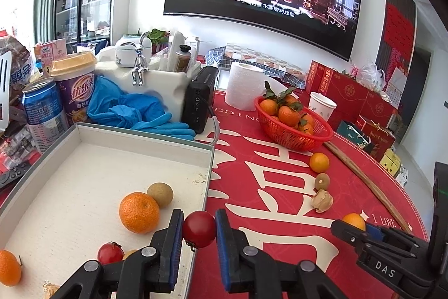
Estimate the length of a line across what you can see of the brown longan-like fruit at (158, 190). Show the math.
Physical size ≈ 2.5 cm
Edge pixels: (152, 184), (170, 202)
Apparent size = √((170 − 152)² + (202 − 184)²) = 25 px
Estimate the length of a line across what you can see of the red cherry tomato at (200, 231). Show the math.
Physical size ≈ 2.3 cm
Edge pixels: (192, 212), (206, 246)
Apparent size = √((206 − 192)² + (246 − 212)²) = 37 px
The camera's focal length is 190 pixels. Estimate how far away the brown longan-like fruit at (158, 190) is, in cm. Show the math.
Depth = focal length × physical size ÷ apparent size = 190 × 2.5 ÷ 25 = 19.0 cm
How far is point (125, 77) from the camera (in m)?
0.258
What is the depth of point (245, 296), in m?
0.136
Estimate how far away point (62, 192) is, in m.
0.185
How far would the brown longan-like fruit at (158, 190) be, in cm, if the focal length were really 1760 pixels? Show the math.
Depth = focal length × physical size ÷ apparent size = 1760 × 2.5 ÷ 25 = 176.0 cm
